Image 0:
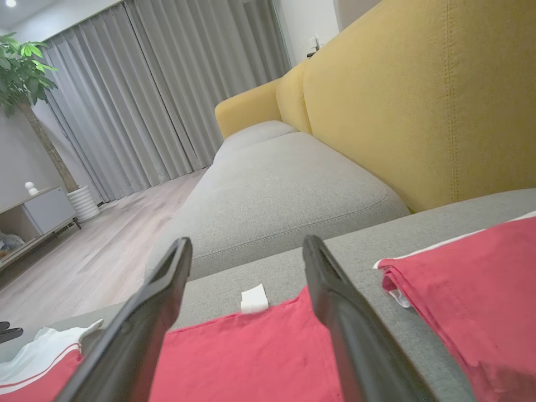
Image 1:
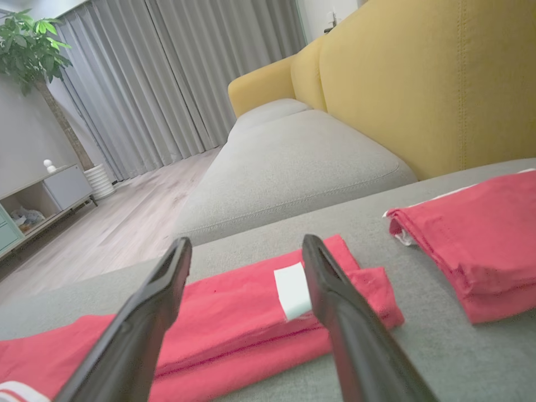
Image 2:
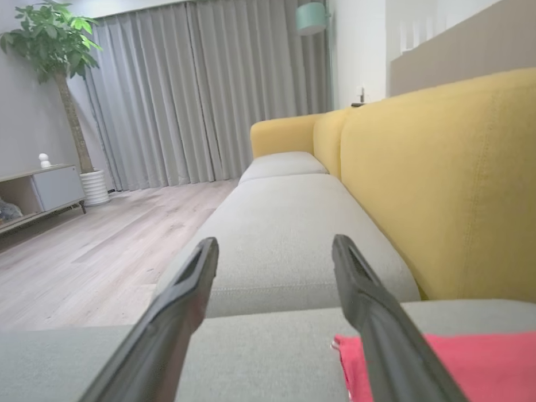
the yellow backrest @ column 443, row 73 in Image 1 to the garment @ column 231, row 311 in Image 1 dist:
21 in.
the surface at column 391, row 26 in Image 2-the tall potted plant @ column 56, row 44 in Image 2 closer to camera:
The surface at column 391, row 26 in Image 2.
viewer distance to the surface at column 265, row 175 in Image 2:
66 in.
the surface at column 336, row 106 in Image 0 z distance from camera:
37 in.
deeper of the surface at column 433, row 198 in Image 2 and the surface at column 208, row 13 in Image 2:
The surface at column 208, row 13 in Image 2.
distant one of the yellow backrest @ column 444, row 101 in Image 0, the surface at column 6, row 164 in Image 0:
The surface at column 6, row 164 in Image 0.
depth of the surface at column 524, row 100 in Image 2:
16 in.
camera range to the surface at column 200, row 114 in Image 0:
135 in.
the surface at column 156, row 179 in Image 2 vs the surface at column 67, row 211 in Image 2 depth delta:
33 in.
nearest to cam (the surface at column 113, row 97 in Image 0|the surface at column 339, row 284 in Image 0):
The surface at column 339, row 284 in Image 0.
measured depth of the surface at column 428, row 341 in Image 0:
7 in.
